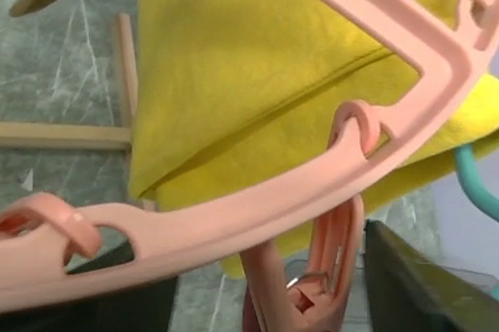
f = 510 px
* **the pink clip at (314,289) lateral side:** Right
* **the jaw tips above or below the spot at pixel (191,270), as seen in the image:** Above
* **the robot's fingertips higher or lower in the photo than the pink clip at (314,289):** Higher
